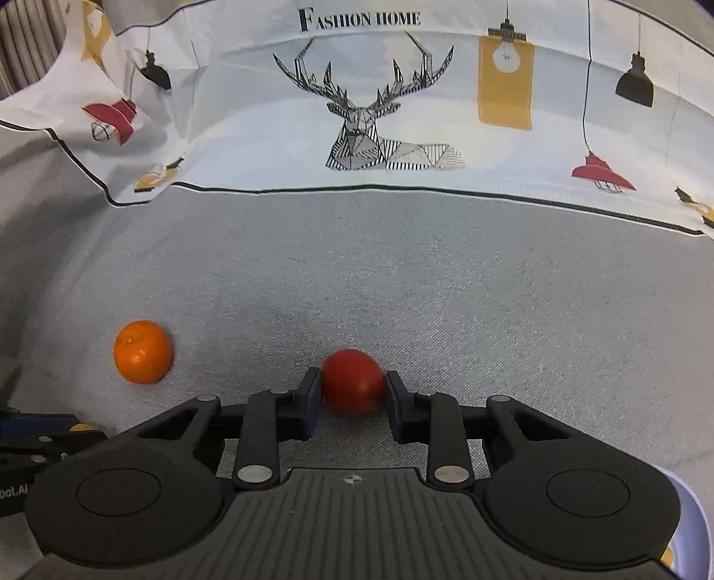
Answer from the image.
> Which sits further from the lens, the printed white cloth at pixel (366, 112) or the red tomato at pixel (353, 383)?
The printed white cloth sits farther back.
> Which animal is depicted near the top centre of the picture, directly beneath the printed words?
A deer with antlers
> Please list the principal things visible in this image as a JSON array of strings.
["black gripper", "round red object", "round orange object", "grey surface", "white border printed with a deer and hanging lamps", "part of a pale round dish"]
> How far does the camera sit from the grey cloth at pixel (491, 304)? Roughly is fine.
Its depth is about 19 centimetres.
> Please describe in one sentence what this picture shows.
A black two-jawed gripper is positioned around a round red object on a grey surface, with a round orange object to the left and a white printed border with a deer and hanging lamps behind.
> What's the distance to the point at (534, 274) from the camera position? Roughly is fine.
I'd say 20 centimetres.
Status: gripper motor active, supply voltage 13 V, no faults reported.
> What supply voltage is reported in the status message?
The reported supply voltage is 13 V.
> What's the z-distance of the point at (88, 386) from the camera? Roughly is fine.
Roughly 18 centimetres from the viewpoint.
